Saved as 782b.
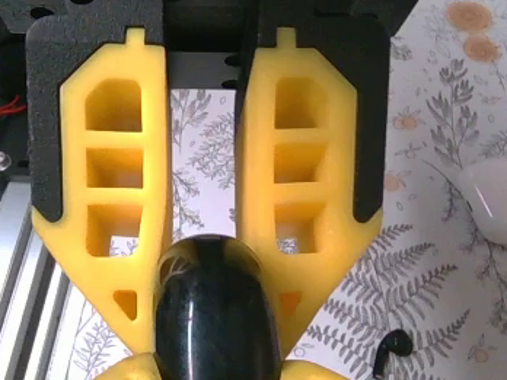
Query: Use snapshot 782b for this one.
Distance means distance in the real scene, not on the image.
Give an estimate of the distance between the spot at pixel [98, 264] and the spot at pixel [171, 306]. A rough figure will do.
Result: roughly 2 centimetres
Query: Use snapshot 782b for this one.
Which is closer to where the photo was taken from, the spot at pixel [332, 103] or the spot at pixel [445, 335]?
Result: the spot at pixel [332, 103]
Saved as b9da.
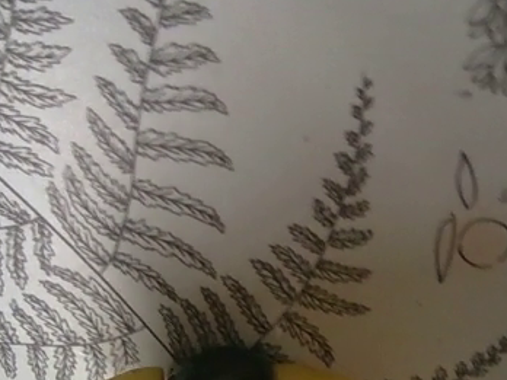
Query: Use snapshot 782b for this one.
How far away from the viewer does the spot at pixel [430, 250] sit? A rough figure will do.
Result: roughly 38 centimetres
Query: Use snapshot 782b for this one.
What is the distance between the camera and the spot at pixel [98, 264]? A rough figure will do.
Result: roughly 11 centimetres
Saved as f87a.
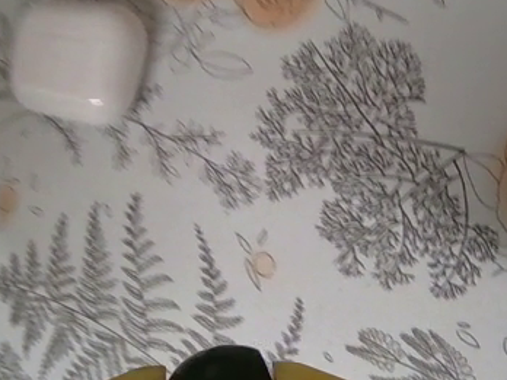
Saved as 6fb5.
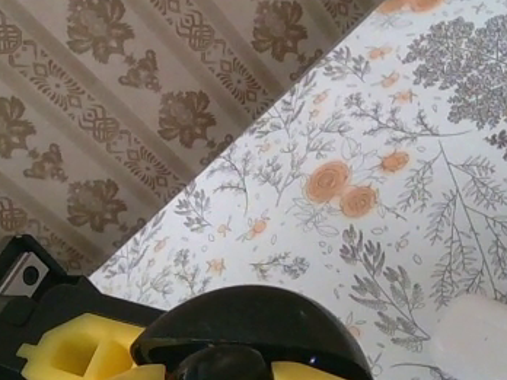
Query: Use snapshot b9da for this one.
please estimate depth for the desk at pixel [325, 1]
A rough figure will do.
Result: roughly 7 centimetres
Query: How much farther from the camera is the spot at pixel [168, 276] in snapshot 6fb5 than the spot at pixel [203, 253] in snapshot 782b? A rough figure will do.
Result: 41 centimetres
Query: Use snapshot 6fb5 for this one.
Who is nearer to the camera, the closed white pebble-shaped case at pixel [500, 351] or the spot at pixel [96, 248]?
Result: the closed white pebble-shaped case at pixel [500, 351]
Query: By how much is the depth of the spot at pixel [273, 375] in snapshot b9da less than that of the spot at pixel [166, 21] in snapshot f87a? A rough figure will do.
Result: 12 centimetres
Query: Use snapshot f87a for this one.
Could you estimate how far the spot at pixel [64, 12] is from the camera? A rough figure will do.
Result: roughly 20 centimetres
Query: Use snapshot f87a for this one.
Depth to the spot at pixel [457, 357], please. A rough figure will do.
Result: roughly 16 centimetres
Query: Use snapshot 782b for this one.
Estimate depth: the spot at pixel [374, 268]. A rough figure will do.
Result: roughly 37 centimetres
